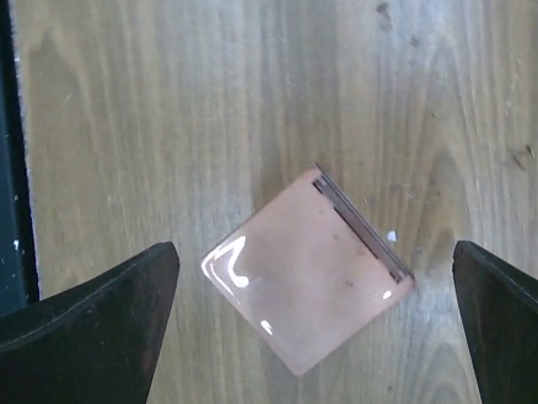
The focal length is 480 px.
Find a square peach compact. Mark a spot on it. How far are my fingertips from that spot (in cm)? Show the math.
Where the fingertips would meet: at (312, 254), depth ≈ 14.9 cm
Square peach compact: at (306, 270), depth ≈ 20.5 cm
Forward = object depth - fingertip depth = 20.5 - 14.9 = 5.6 cm
Right of the fingertips ≈ -0.5 cm
Down from the fingertips ≈ 1.4 cm
Total distance = √(forward² + right² + down²) = √(5.6² + (-0.5)² + 1.4²) = 5.8 cm
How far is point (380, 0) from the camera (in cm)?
19.9
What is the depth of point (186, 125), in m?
0.209
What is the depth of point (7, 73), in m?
0.213
